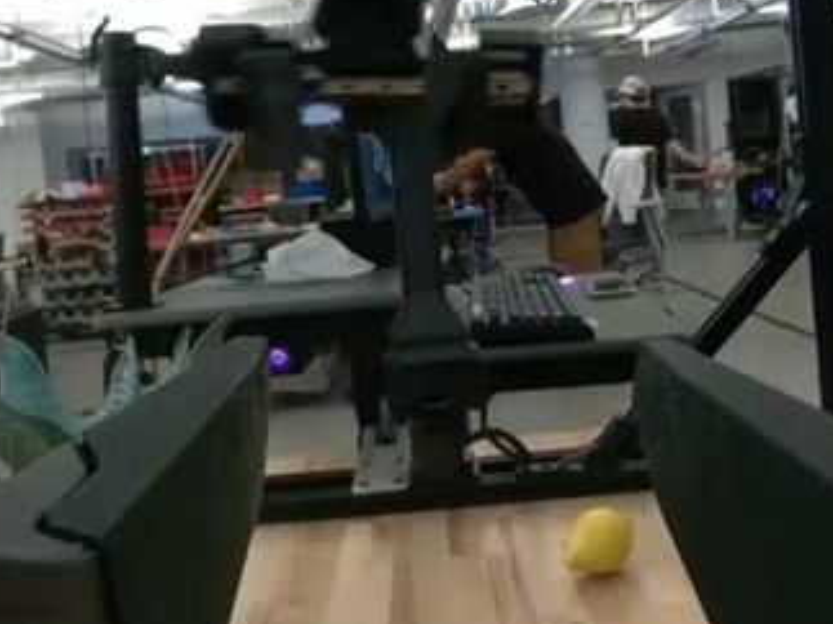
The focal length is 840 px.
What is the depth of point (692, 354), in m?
0.098
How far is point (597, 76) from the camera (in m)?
4.892
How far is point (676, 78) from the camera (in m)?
4.867
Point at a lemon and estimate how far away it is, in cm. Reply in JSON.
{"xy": [604, 529], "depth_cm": 56.4}
